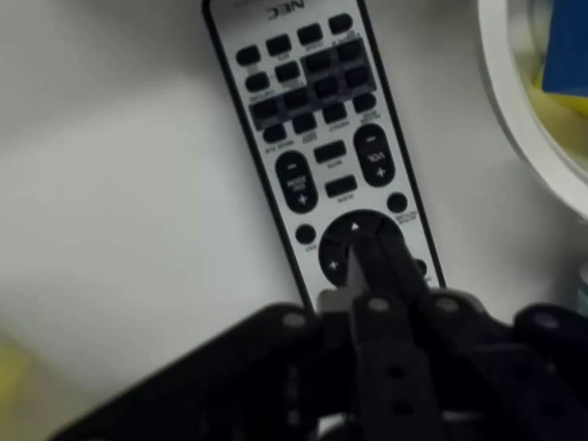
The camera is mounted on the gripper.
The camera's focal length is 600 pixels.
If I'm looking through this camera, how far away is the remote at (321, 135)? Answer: The camera is 198 millimetres from the remote at (321, 135).
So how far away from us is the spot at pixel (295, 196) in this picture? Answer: I'd say 203 millimetres.
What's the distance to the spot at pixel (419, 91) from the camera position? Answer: That's 217 millimetres.
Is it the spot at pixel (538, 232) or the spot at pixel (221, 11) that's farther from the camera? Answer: The spot at pixel (538, 232).
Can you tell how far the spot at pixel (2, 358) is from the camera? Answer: 212 millimetres, roughly.
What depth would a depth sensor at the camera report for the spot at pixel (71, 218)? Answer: Estimated at 212 millimetres.
